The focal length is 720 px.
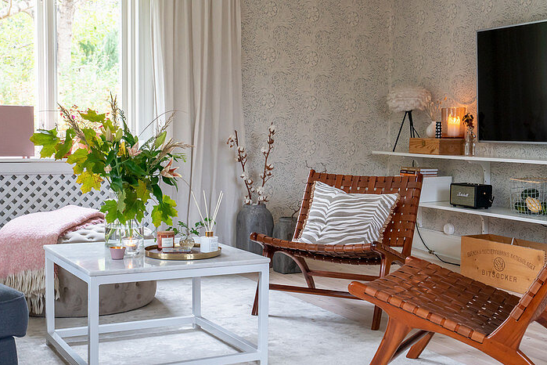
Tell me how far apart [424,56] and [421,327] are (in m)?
3.69

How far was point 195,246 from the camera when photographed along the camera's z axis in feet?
10.00

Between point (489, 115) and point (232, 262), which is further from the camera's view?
point (489, 115)

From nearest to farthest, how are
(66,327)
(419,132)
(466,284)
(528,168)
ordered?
(466,284)
(66,327)
(528,168)
(419,132)

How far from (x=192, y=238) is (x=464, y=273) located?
2.35 meters

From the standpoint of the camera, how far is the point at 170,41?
5.08 metres

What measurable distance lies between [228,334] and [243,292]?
113 centimetres

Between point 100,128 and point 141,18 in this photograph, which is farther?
point 141,18

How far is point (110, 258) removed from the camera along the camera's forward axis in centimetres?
291

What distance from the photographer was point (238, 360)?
2.88 meters

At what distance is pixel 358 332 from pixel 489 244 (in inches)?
58.1

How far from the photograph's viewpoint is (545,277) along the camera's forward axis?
2.19 meters

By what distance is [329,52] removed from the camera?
5757 millimetres

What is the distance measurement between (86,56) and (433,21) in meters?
2.63

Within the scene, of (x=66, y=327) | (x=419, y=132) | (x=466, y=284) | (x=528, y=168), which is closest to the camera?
(x=466, y=284)

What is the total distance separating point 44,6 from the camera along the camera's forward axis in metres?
4.94

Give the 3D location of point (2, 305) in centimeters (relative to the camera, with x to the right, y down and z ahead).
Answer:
(-83, 38, 223)

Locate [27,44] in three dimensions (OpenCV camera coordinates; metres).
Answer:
(-1.68, -0.94, 4.95)

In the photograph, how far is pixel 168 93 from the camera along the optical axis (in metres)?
5.09

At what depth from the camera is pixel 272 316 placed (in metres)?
3.75

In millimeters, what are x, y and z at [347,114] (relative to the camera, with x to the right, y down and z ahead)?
(598, -551, 5854)

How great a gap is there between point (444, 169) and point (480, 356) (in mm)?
2649

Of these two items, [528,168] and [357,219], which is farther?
[528,168]
